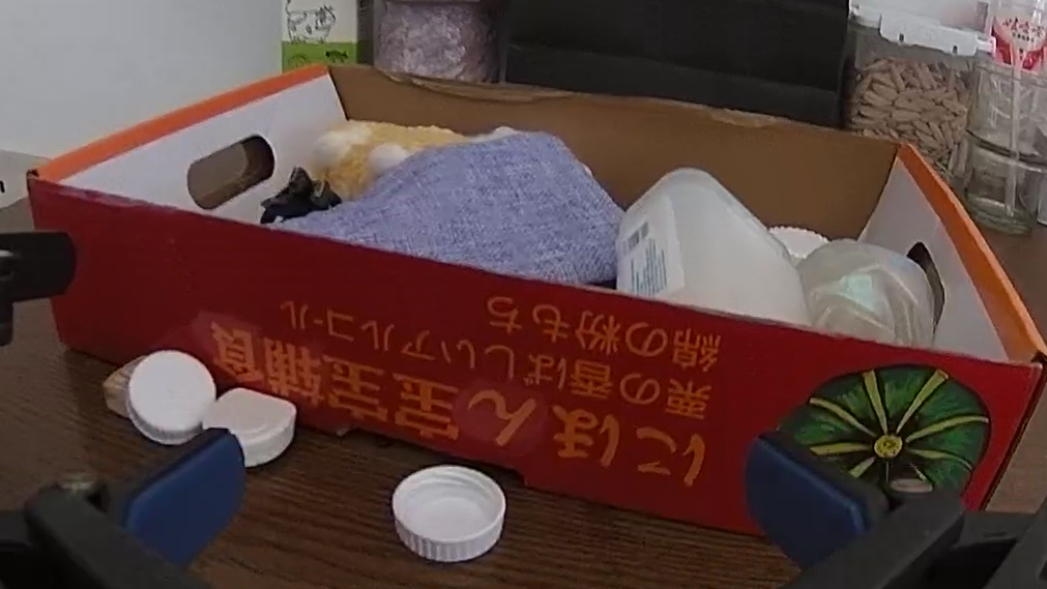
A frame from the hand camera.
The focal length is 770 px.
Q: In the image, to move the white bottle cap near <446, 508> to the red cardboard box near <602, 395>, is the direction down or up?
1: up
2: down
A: 1: up
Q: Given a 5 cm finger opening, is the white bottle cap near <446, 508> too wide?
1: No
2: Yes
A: 1: No
